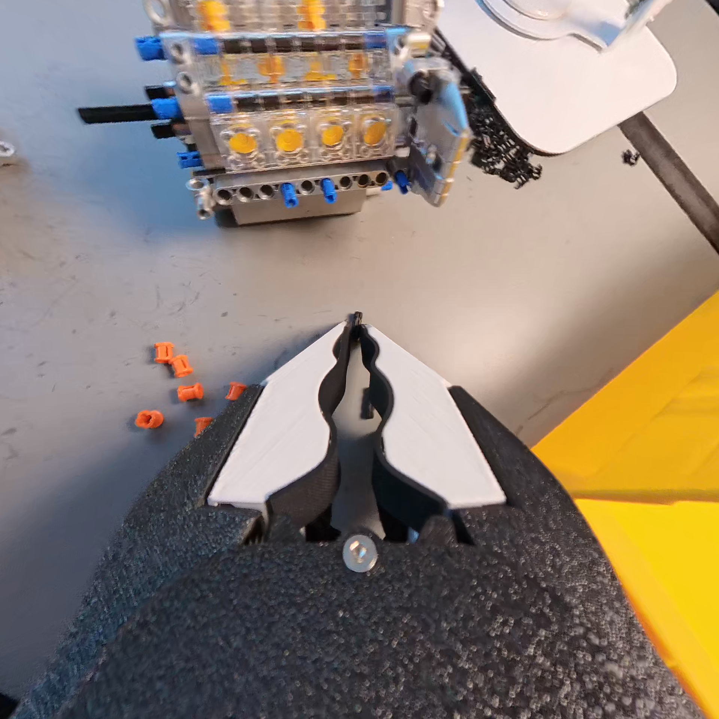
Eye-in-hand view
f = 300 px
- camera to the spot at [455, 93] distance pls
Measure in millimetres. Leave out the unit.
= 97
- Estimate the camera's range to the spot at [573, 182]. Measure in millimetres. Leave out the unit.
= 196
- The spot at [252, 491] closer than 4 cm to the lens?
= No
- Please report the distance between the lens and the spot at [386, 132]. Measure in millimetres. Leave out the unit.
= 113
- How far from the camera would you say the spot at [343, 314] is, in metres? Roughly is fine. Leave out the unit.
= 0.16
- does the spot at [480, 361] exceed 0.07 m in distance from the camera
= Yes
